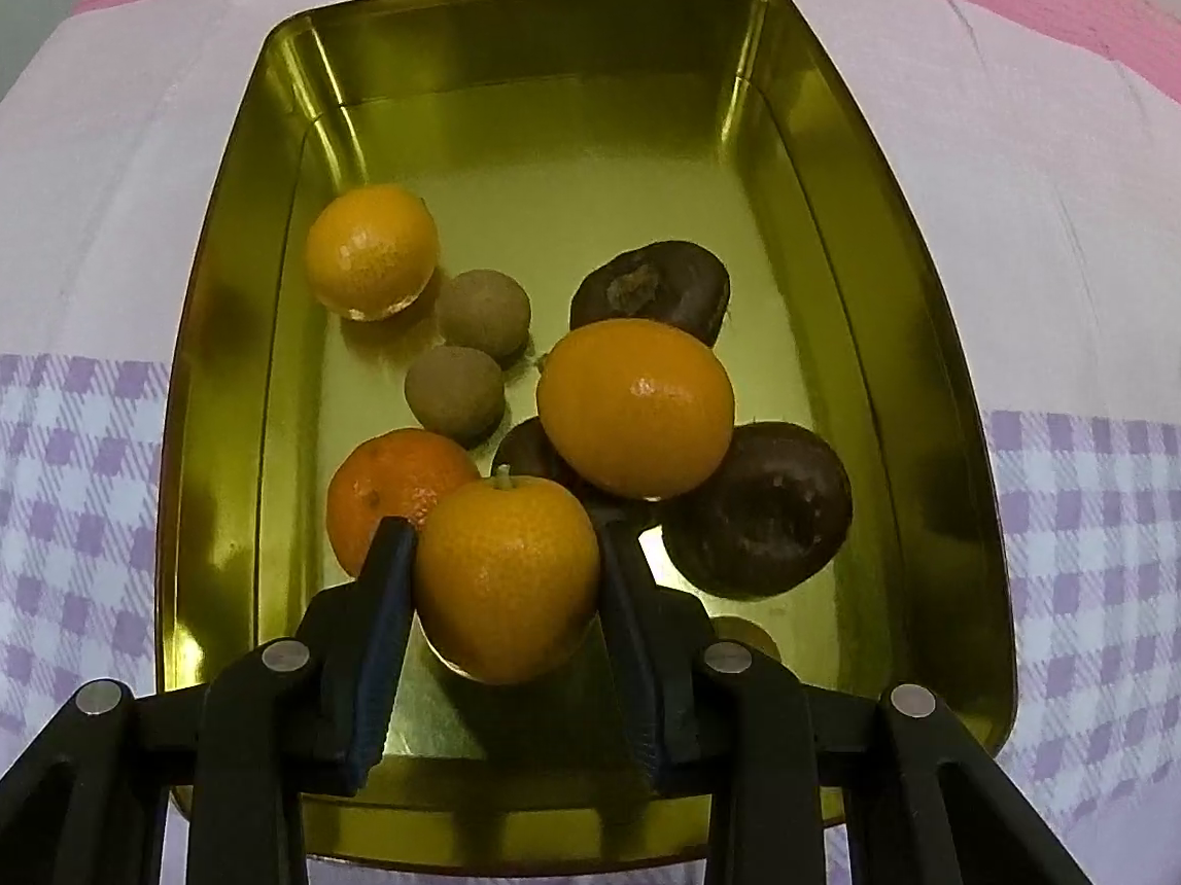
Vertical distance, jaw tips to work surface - 0.023 m
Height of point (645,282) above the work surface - 0.029 m
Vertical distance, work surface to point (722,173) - 0.000 m
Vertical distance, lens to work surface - 0.156 m
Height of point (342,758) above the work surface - 0.083 m
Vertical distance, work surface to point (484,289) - 0.020 m
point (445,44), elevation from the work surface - 0.023 m
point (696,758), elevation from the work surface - 0.081 m
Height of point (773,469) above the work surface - 0.031 m
